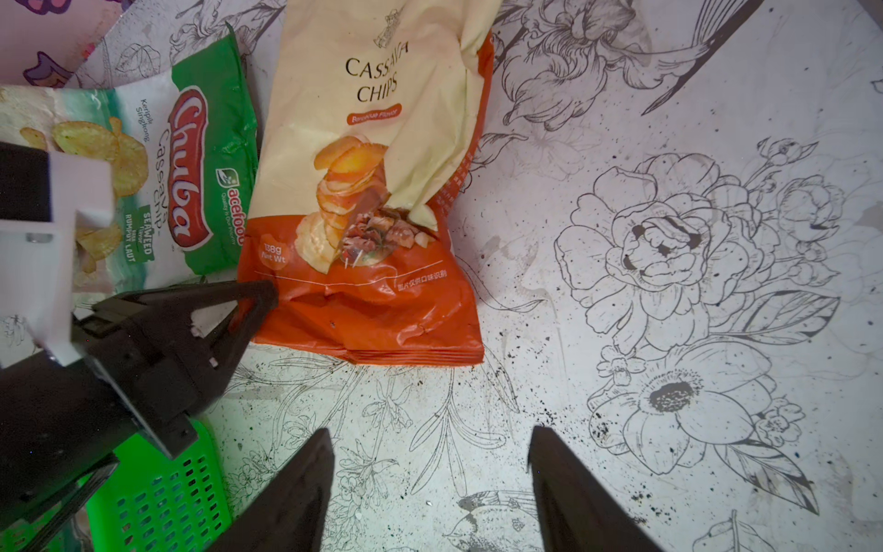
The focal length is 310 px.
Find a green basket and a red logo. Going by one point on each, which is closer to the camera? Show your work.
Green basket: pixel (157, 508), depth: about 21.6 cm
Red logo: pixel (188, 119), depth: about 27.2 cm
Comparison: 21.6 < 27.2
Answer: green basket
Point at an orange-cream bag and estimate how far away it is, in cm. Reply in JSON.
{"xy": [381, 85], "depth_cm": 19.6}
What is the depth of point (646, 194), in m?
0.187
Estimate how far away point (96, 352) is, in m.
0.133
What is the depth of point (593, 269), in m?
0.195
